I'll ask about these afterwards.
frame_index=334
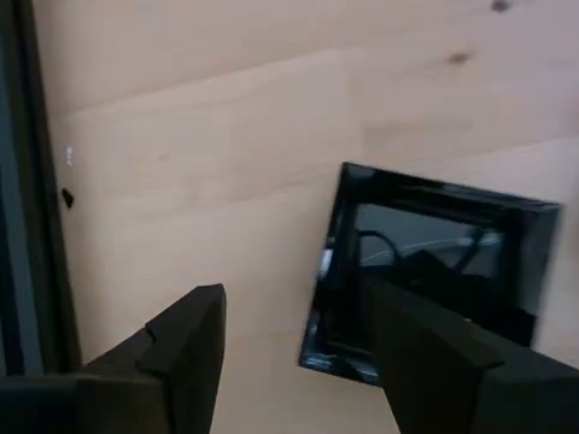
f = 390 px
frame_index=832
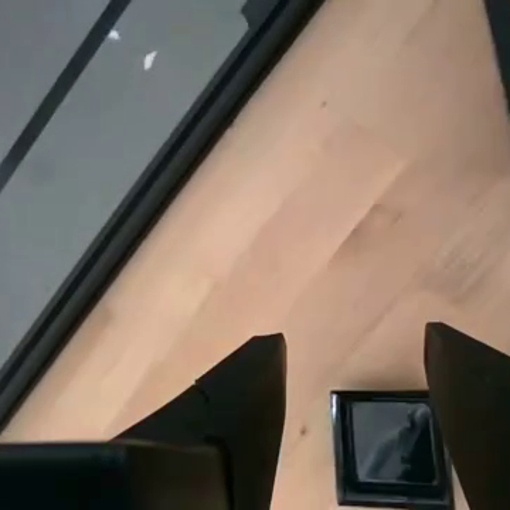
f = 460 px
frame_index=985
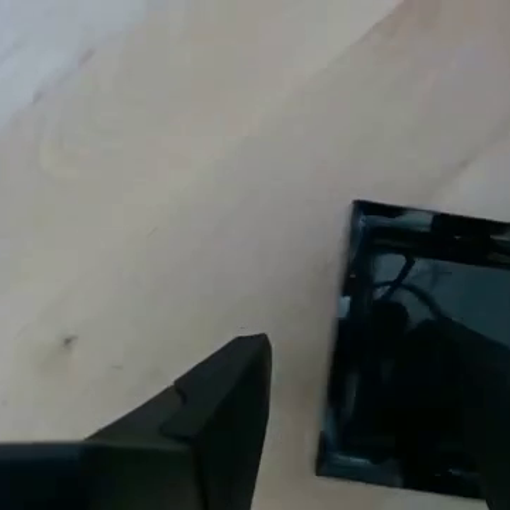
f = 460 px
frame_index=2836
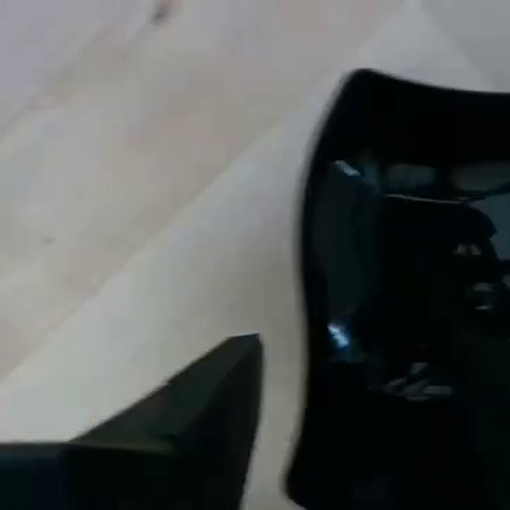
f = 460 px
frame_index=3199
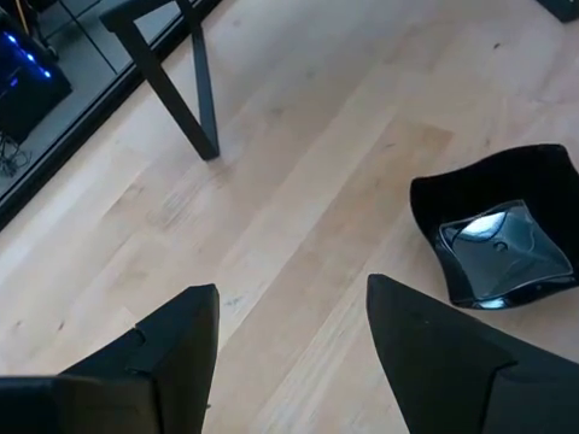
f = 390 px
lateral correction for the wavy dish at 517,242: right
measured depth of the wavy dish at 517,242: 0.237 meters
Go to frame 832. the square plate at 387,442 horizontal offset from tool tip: 0.031 meters right
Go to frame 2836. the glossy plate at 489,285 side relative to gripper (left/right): right
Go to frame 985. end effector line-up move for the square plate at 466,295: 0.029 meters right; 0.009 meters up
